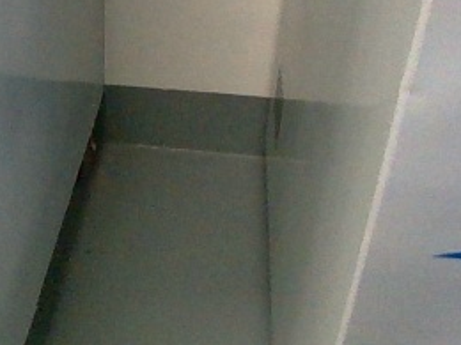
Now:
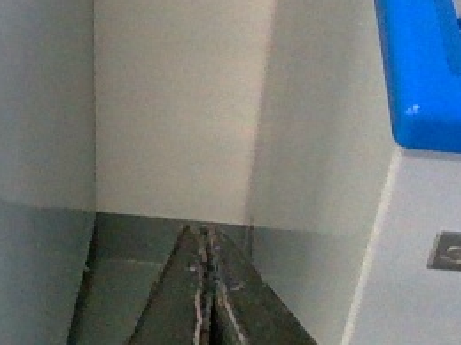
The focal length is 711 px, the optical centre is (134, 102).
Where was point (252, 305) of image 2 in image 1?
on the gripper
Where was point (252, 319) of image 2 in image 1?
on the gripper
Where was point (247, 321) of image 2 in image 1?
on the gripper
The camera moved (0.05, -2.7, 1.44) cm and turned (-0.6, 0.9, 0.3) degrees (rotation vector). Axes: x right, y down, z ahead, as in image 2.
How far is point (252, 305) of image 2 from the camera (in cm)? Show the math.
Match in image 1: it moves with the camera, so can't triangulate
Estimated depth ≈ 8.1 cm
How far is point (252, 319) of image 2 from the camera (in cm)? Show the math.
Match in image 1: it moves with the camera, so can't triangulate
Estimated depth ≈ 7.8 cm
